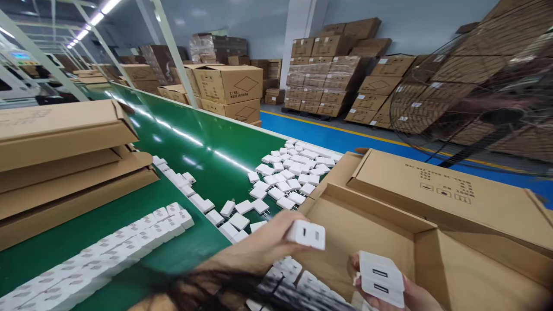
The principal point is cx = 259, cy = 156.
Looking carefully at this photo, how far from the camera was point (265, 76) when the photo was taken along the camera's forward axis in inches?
148.32

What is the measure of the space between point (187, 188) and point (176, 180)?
0.239ft

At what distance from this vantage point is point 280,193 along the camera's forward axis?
0.451 metres

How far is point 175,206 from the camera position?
0.331 m

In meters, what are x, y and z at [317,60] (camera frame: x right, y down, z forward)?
(0.842, -1.836, 1.992)

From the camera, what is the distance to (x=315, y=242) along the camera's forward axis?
189 millimetres

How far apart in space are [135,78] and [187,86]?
2.059m

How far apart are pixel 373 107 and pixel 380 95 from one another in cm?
20.2

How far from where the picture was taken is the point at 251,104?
1.191 metres

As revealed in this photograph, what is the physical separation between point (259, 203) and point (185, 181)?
28.9cm

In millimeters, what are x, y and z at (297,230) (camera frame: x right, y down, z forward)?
(55, 138, 194)

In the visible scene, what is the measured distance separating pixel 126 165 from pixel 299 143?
67.0 cm

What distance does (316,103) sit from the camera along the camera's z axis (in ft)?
7.798

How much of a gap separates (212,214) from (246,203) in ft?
0.331

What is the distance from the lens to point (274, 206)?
1.434ft

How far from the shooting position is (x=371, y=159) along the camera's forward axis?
1.687 feet

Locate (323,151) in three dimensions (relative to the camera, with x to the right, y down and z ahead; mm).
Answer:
(303, -34, 649)

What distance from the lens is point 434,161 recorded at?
0.692 m
